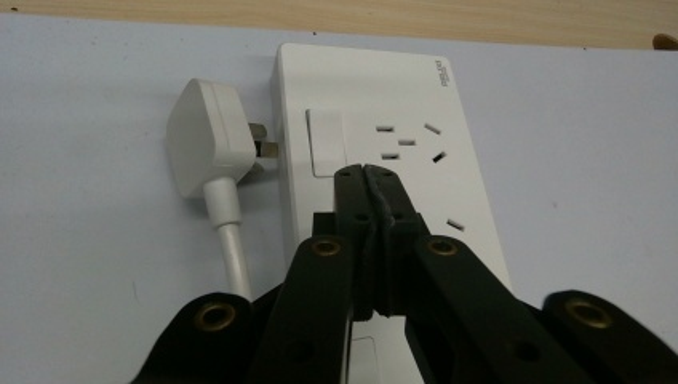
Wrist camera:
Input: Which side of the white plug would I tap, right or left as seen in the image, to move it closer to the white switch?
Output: Left
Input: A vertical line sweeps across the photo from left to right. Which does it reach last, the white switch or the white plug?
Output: The white switch
